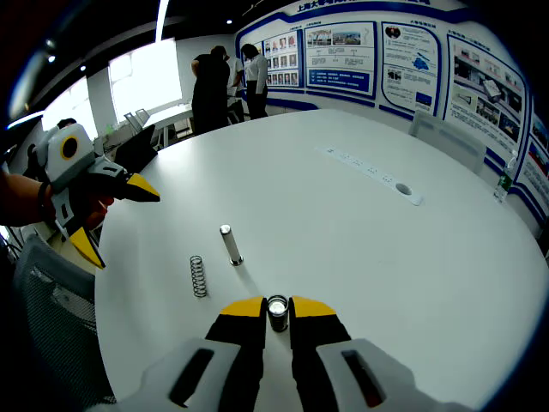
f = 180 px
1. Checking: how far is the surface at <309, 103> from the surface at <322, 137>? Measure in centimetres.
Somewhere around 251.9 centimetres.
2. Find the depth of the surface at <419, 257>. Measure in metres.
I'd say 0.193 metres.
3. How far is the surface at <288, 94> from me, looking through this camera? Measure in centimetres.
274.8 centimetres, roughly.
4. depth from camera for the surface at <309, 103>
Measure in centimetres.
About 250.6 centimetres.
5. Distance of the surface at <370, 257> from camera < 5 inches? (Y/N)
N.
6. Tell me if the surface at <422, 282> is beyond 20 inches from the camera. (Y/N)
N.
